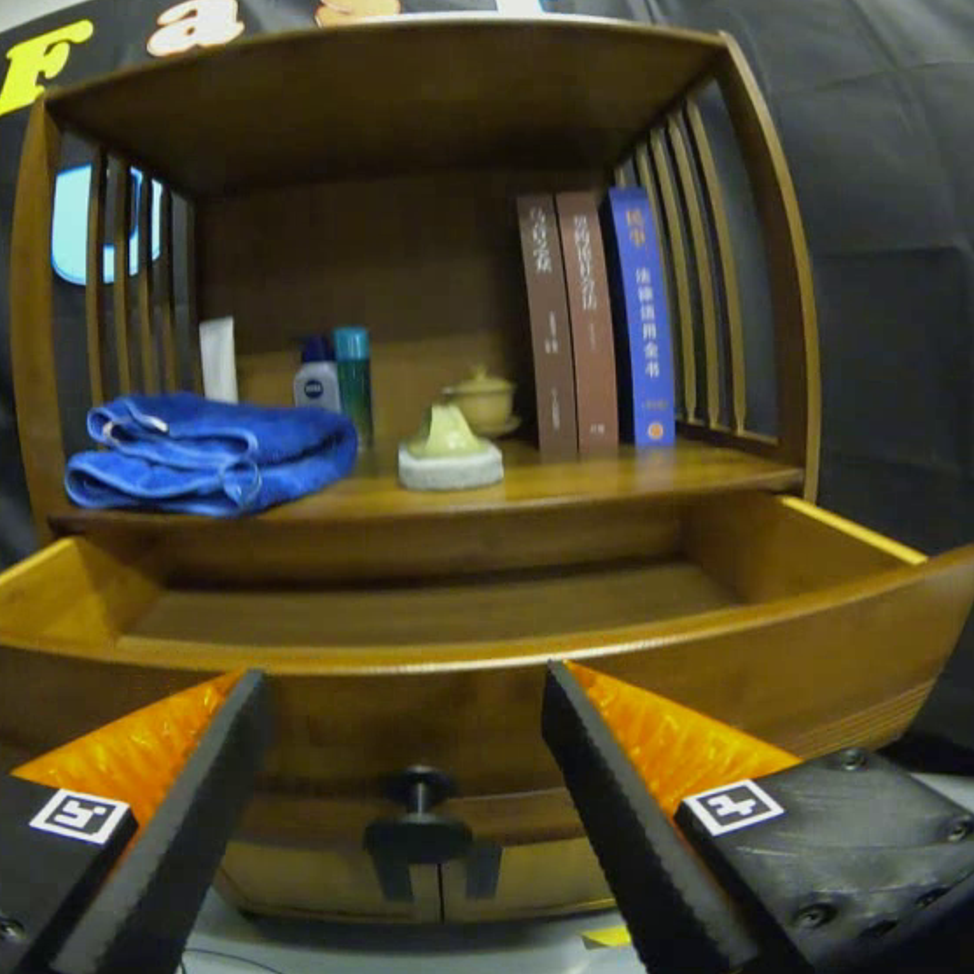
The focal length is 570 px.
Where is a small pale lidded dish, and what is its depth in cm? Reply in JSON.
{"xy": [450, 452], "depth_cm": 39.1}
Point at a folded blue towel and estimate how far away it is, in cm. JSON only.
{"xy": [210, 452], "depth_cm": 37.4}
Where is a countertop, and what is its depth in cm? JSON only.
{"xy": [605, 480], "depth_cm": 37.0}
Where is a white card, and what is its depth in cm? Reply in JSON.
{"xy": [219, 357], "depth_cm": 60.0}
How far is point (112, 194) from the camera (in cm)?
47.9
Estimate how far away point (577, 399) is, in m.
0.505
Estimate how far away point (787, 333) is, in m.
0.318
